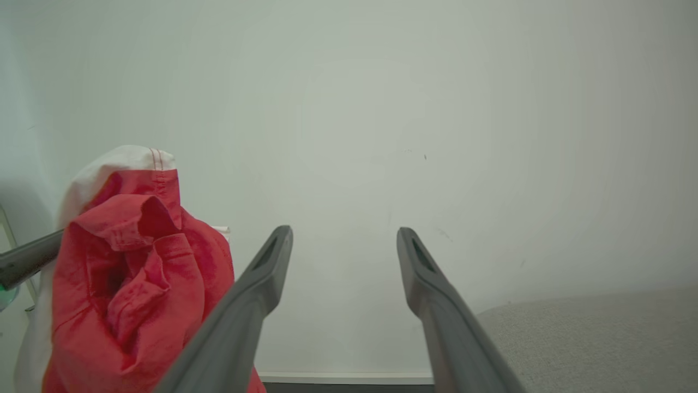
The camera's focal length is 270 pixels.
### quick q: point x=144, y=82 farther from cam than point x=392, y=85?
yes

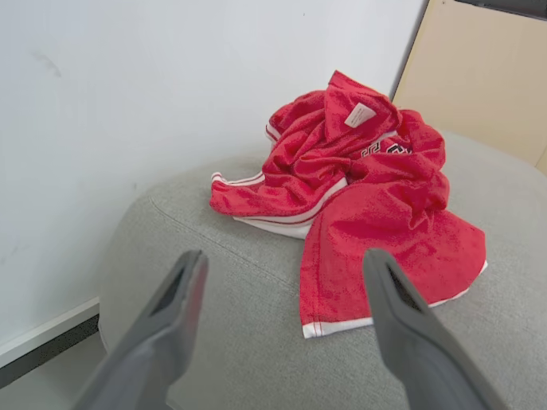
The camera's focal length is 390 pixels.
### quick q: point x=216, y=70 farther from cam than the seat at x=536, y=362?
yes

